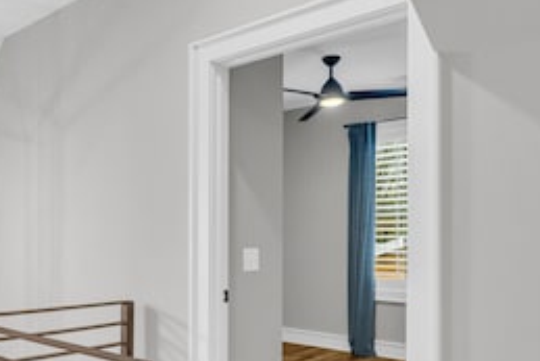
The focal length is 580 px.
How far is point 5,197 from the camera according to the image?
382 cm

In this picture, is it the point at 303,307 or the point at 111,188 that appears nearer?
the point at 111,188

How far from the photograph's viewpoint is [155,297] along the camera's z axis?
274 centimetres

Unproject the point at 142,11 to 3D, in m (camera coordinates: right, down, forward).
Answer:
(-0.66, -0.83, 2.98)

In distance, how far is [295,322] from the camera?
6.36 meters

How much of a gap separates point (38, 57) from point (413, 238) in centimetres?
269

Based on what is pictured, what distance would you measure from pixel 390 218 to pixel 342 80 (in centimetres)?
149

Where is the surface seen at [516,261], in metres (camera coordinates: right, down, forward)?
(0.67, 0.24, 1.80)

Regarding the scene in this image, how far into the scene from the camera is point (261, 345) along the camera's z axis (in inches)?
119

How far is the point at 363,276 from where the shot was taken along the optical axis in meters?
5.83

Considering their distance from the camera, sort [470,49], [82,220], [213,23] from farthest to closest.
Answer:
1. [82,220]
2. [213,23]
3. [470,49]

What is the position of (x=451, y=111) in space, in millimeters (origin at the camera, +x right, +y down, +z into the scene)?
(517, -191, 1936)

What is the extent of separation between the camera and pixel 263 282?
10.2ft

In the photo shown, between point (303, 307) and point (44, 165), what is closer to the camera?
point (44, 165)

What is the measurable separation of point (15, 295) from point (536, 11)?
3.25m

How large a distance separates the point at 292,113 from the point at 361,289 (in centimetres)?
200

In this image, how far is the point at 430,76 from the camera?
1.96 meters

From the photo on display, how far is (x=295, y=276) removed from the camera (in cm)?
641

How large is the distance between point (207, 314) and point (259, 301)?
0.58 meters

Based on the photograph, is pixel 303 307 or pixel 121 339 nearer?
pixel 121 339

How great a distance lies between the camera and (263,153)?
3.19 m

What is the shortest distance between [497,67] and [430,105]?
19 cm

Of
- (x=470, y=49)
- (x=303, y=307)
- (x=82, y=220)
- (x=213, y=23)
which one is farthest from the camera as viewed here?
(x=303, y=307)
